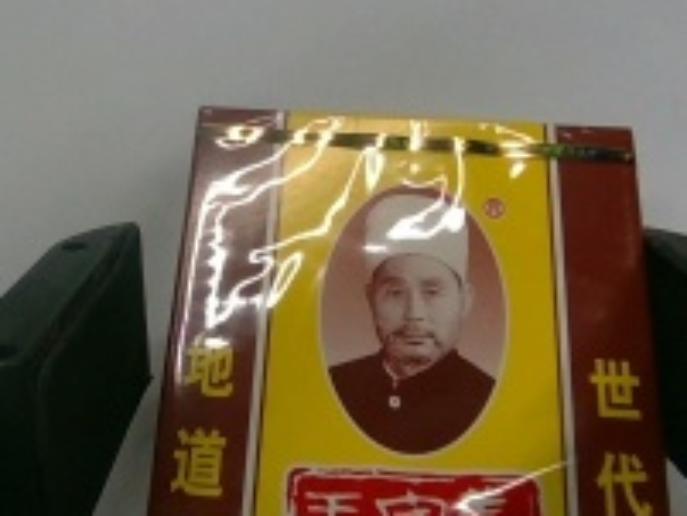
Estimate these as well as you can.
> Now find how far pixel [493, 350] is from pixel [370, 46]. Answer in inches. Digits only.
2.5
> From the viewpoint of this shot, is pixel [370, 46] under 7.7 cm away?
No
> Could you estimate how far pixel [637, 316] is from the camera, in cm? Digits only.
9.0
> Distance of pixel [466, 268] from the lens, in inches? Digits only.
3.6
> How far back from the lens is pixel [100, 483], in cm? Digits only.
7.8
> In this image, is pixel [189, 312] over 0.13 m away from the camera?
No
